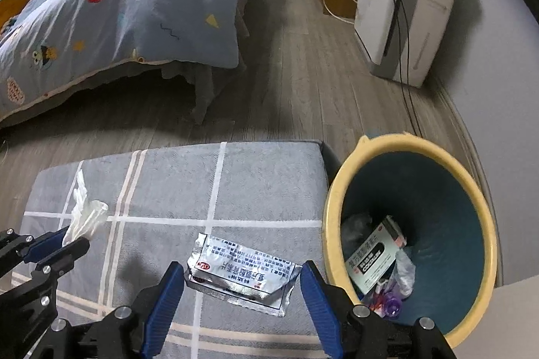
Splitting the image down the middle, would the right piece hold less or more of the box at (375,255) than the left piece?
more

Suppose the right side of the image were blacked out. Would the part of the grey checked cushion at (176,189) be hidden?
no

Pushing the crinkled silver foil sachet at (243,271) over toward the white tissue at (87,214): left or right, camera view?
left

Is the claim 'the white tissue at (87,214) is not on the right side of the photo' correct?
yes

